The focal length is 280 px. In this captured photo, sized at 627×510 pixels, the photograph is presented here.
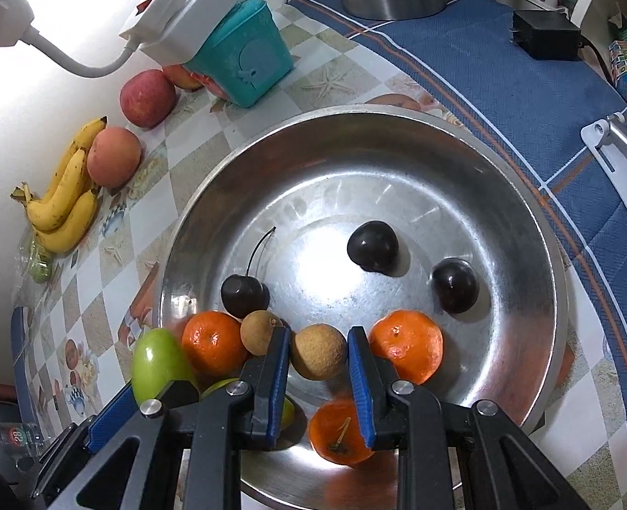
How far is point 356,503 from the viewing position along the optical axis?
10.1cm

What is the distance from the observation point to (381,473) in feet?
0.382

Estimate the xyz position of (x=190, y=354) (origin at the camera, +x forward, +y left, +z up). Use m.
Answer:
(0.147, 0.072, -0.058)

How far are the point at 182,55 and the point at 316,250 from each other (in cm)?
16.8

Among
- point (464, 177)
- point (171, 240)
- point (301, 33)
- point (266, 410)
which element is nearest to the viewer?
point (266, 410)

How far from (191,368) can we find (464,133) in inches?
7.47

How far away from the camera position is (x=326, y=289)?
163mm

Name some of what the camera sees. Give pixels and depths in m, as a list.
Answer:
- cherry (243, 292): 0.161 m
- metal bowl (542, 241): 0.098 m

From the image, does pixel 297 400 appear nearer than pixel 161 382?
No

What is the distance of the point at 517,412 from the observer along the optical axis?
88 millimetres

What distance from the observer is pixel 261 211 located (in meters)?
0.188

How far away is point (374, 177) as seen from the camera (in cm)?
16.8

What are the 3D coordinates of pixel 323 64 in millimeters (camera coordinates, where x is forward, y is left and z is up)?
(215, -9, 174)

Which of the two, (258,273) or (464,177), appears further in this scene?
(258,273)

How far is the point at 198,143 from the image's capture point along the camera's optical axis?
239 millimetres

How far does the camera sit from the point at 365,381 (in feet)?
0.263

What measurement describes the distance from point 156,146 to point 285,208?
20.6 centimetres

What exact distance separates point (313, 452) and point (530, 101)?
0.288 metres
